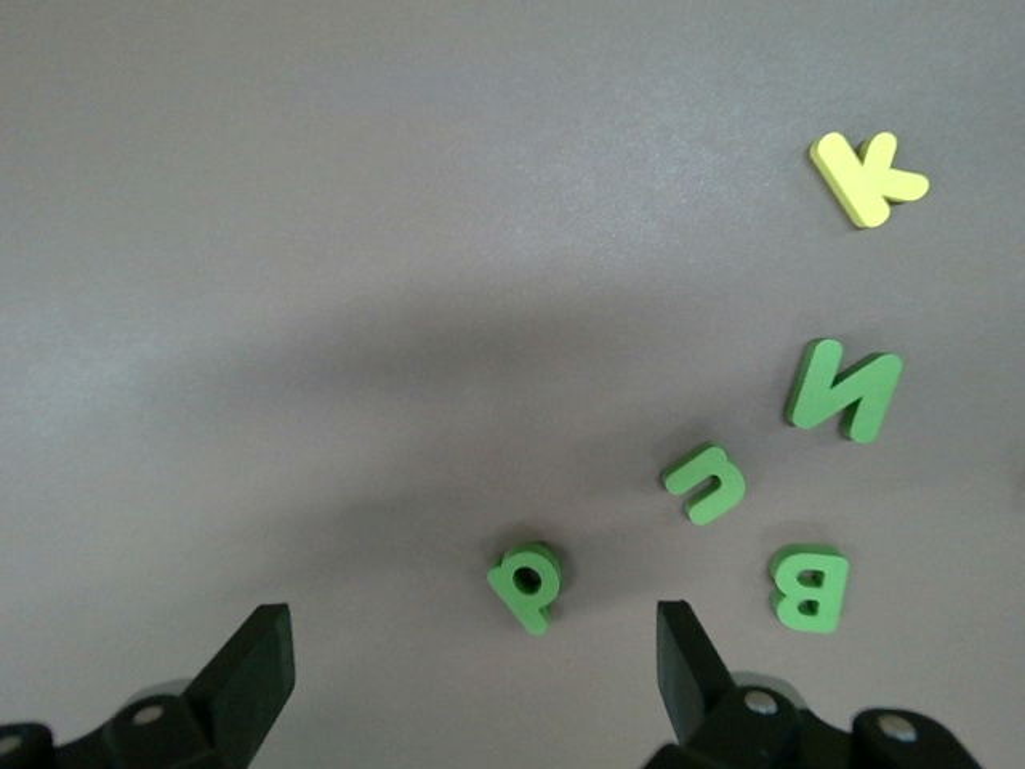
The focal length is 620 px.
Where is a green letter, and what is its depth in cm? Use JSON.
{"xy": [824, 391], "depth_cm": 20.9}
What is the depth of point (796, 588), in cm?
22.5
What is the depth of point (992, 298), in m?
0.205
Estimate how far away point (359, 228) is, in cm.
21.8
